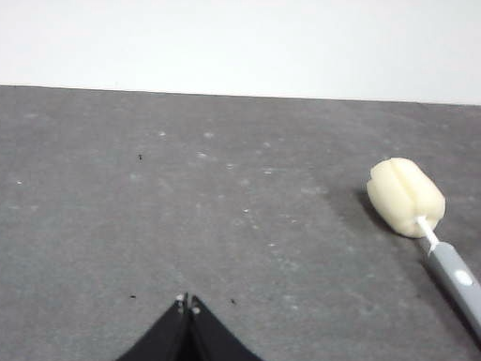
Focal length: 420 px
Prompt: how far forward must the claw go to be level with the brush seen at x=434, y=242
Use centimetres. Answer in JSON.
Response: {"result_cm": 22.3}

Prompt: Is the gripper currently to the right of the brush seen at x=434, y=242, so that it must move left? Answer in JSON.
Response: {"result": false}

